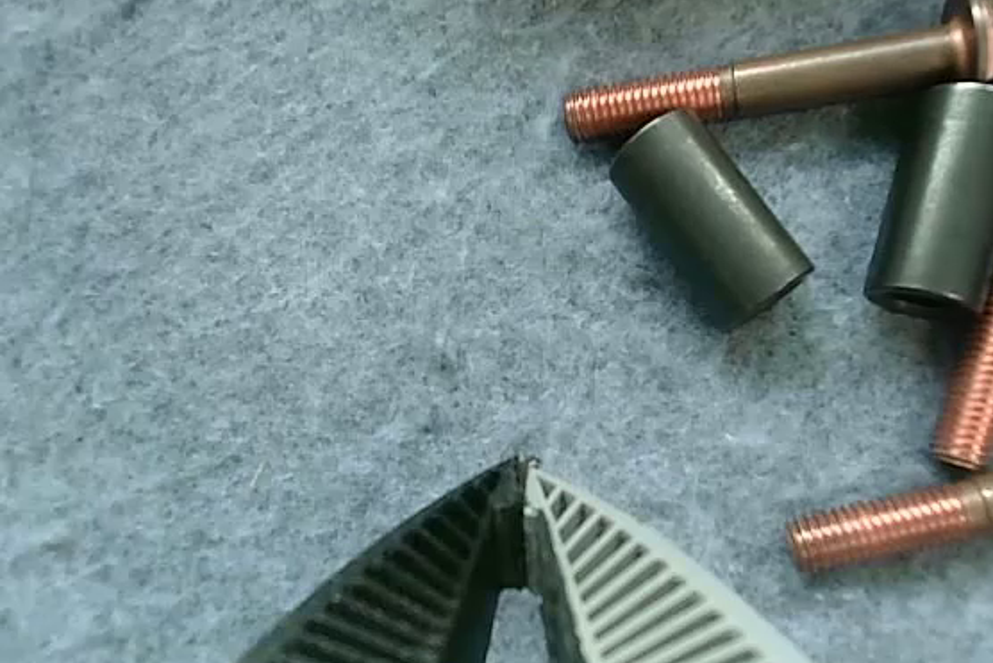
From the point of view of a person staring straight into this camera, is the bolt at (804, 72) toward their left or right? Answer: left
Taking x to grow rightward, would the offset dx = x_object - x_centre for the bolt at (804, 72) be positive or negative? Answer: positive
